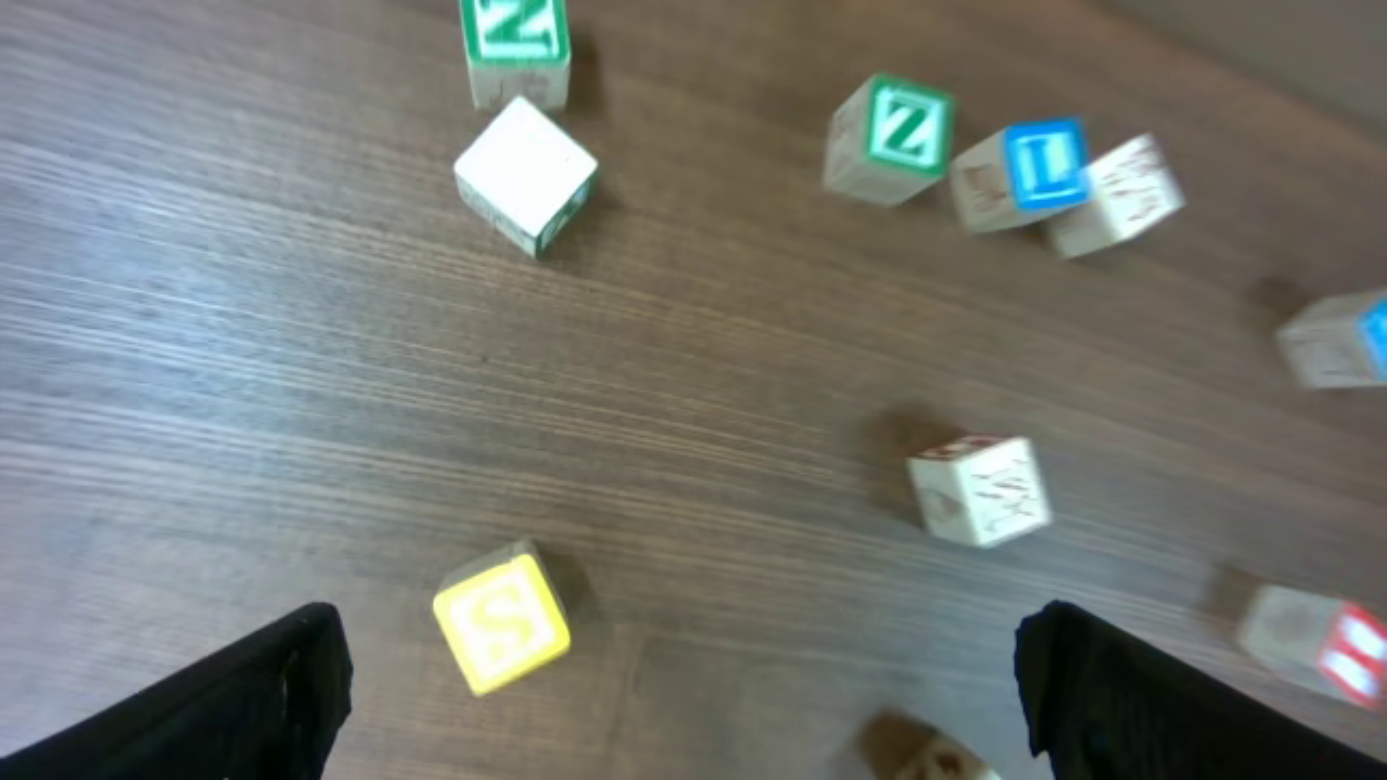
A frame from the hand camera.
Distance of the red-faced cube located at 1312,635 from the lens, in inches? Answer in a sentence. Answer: The range from the camera to the red-faced cube located at 1312,635 is 10.4 in.
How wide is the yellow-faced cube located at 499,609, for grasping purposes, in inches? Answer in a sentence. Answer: The span of the yellow-faced cube located at 499,609 from edge to edge is 1.2 in.
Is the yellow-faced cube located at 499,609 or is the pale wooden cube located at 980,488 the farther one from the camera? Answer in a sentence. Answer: Of the yellow-faced cube located at 499,609 and the pale wooden cube located at 980,488, the camera is farther from the pale wooden cube.
